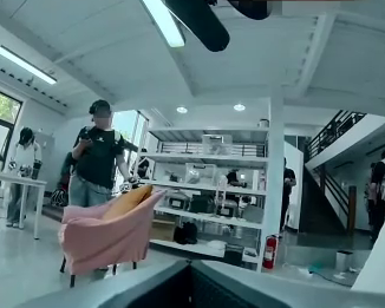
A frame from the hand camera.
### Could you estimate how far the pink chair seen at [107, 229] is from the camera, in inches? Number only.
38.2

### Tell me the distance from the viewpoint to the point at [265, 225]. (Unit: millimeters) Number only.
2051

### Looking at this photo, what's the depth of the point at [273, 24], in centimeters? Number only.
181.4

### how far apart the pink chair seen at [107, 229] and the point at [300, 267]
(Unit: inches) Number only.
99.4

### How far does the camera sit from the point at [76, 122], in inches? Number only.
192.1

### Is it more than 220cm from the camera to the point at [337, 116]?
Yes.

